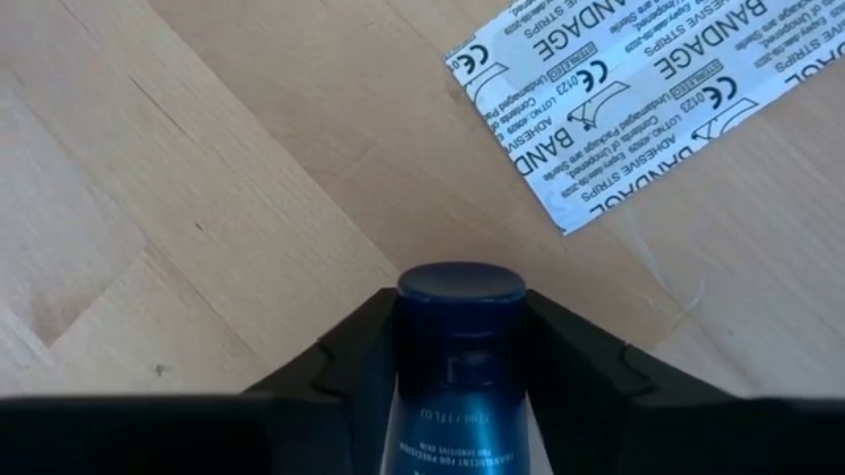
To move the view from the dark blue tube at (461, 346) over to the white bandage strip at (621, 91), should the frame pan right or left?

right

To hold on to the white bandage strip at (621, 91) with a single half-width crop, which side should I cut away, right or left?

left

